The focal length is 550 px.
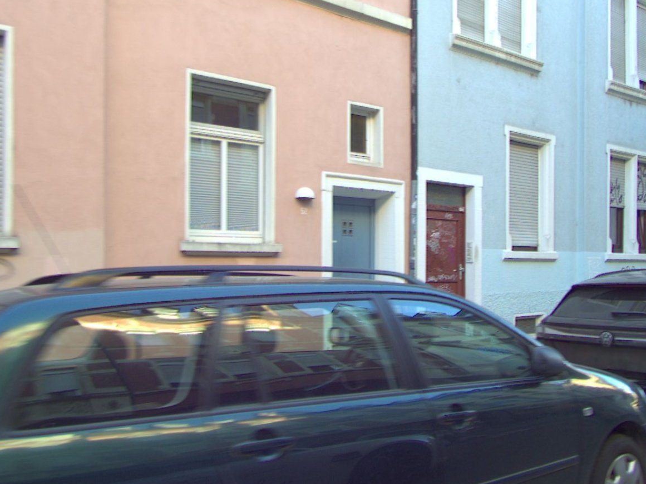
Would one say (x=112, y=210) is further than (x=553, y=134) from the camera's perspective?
No

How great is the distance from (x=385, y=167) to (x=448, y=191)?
181 cm

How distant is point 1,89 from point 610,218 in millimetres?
12005

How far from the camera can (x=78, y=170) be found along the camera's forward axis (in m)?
5.42

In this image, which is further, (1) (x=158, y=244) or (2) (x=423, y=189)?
(2) (x=423, y=189)

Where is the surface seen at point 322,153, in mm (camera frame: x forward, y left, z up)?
(7418, 22, 1140)

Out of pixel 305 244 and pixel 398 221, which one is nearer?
pixel 305 244

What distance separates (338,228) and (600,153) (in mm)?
6419

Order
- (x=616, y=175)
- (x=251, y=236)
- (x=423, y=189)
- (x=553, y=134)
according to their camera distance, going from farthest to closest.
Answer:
(x=616, y=175), (x=553, y=134), (x=423, y=189), (x=251, y=236)

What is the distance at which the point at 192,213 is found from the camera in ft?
21.9

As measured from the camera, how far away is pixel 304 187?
709 centimetres

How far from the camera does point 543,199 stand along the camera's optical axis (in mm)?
10594

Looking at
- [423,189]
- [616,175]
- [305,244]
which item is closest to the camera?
[305,244]

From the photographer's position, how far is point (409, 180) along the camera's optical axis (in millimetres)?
8269

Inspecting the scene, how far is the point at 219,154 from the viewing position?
6.74 meters

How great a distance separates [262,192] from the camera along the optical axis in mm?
7023

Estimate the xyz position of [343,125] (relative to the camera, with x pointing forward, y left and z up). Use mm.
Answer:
(7653, -266, 1552)

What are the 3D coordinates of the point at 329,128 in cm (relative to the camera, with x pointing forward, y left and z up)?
(752, -7, 149)

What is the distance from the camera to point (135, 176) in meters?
5.94

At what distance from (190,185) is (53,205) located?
1733mm

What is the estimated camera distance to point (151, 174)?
19.7ft

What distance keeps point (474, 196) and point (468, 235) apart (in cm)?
62

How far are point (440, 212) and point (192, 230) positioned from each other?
14.5 feet
